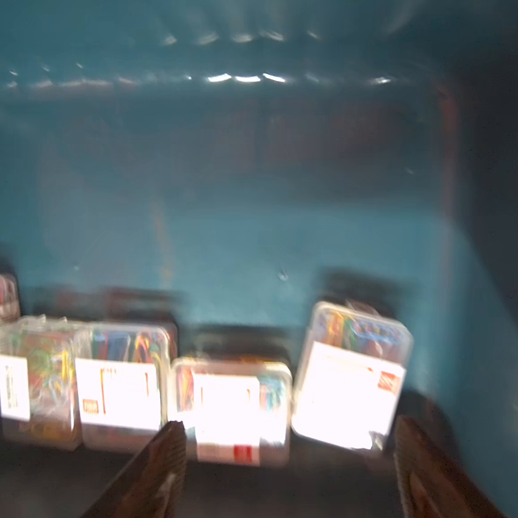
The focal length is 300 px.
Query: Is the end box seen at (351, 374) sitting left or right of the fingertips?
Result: right
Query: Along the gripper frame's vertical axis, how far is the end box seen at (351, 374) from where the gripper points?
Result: Down 0.036 m.
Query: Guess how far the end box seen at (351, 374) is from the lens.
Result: About 0.165 m.
